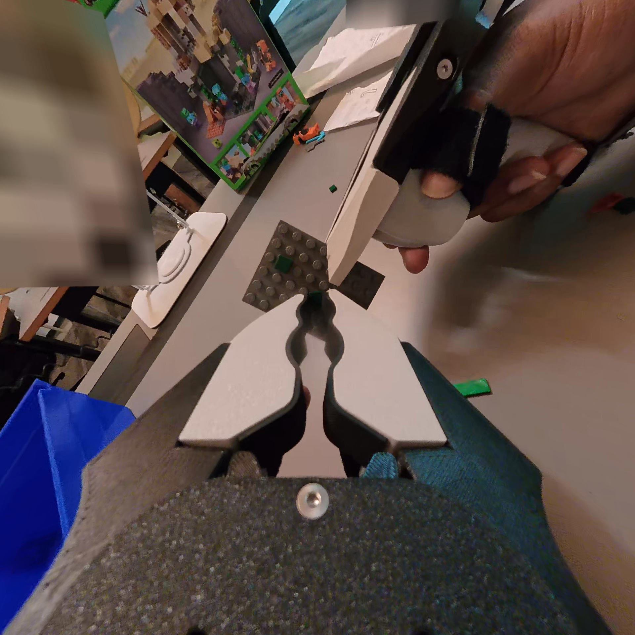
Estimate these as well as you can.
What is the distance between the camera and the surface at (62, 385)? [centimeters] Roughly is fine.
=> 257 centimeters.
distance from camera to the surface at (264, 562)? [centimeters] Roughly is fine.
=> 4 centimeters.
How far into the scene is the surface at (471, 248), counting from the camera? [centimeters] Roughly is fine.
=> 20 centimeters.
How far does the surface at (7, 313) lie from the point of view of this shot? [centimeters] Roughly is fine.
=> 152 centimeters.
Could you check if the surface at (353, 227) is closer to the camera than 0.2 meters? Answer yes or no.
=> Yes.
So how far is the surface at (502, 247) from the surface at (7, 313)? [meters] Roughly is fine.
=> 2.32 meters.
